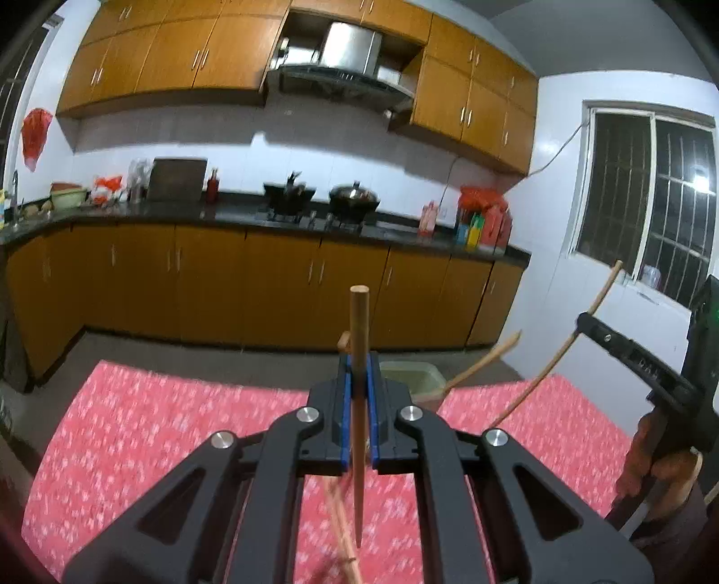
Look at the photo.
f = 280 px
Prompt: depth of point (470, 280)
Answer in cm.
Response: 171.6 centimeters

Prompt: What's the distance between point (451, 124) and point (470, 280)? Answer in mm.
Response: 1048 millimeters

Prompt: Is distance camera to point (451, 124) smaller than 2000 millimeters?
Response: yes

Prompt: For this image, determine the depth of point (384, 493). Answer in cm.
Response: 30.4 centimeters

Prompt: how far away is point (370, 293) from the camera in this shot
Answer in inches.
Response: 60.8 inches

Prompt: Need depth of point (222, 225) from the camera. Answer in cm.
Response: 117.3 centimeters

